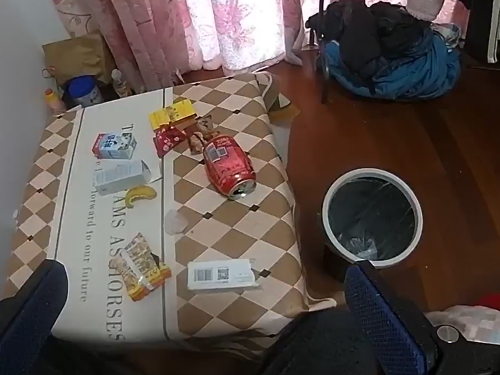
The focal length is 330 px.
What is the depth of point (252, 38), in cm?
128.9
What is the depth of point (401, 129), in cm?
110.2
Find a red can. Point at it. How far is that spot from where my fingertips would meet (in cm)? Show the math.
Where the fingertips would meet: at (209, 257), depth ≈ 12.9 cm
Red can: at (230, 172), depth ≈ 55.3 cm
Ahead = object depth - fingertip depth = 55.3 - 12.9 = 42.4 cm
Right of the fingertips ≈ 3.9 cm
Down from the fingertips ≈ -2.5 cm
Total distance = √(ahead² + right² + down²) = √(42.4² + 3.9² + (-2.5)²) = 42.7 cm
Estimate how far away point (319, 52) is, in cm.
129.1
